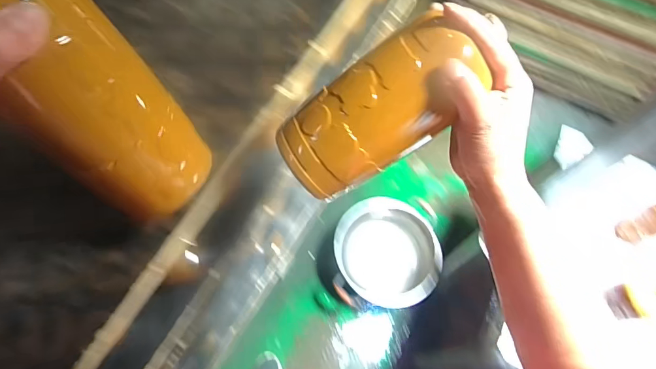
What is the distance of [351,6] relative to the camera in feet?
1.562

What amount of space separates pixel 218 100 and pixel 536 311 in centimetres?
34.8

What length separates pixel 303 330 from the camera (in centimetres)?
136.4

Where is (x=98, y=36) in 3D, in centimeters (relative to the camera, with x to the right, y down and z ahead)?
(-13.4, -8.7, 24.0)

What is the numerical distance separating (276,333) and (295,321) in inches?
2.80

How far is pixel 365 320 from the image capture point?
1.360m

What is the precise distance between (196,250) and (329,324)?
0.949 meters

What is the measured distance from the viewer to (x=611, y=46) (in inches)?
58.57

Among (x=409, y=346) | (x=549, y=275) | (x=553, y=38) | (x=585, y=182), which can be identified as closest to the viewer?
(x=585, y=182)

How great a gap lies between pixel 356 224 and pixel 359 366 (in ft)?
1.499

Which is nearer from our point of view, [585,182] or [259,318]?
[585,182]

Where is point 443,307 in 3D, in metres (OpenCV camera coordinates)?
(0.357, 0.378, 1.264)

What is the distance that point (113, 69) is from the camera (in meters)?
0.244

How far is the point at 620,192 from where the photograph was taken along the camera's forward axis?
96.2 centimetres

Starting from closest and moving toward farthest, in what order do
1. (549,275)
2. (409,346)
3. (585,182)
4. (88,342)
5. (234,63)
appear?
(88,342) < (234,63) < (585,182) < (549,275) < (409,346)

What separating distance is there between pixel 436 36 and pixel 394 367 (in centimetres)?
123.5

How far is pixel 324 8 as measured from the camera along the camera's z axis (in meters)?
0.471

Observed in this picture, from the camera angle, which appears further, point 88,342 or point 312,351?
point 312,351

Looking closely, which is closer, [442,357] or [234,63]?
[234,63]

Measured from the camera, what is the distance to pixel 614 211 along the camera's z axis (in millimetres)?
980

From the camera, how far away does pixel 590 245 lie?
1.049 metres

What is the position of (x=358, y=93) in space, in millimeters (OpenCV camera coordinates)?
(22, -66, 298)

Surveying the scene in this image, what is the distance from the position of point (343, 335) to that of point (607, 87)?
1.373 metres
